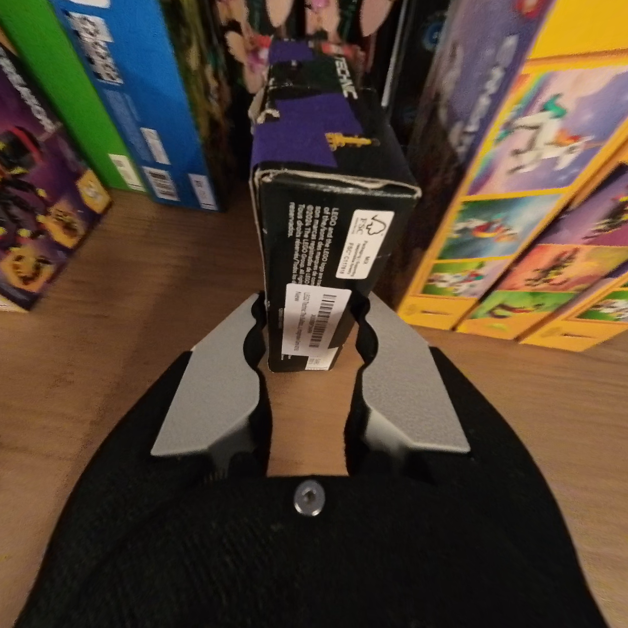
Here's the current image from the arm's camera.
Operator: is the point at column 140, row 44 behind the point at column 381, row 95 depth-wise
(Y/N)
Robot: N.
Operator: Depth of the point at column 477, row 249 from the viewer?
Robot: Roughly 5.4 inches.
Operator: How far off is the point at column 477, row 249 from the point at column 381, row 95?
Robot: Best guess: 6.5 inches.
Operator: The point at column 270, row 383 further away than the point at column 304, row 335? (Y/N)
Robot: Y.
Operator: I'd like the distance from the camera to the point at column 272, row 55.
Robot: Depth: 4.3 inches.
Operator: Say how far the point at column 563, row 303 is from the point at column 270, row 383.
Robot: The distance is about 7.5 inches.
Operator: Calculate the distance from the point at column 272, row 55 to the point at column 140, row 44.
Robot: I get 4.9 inches.
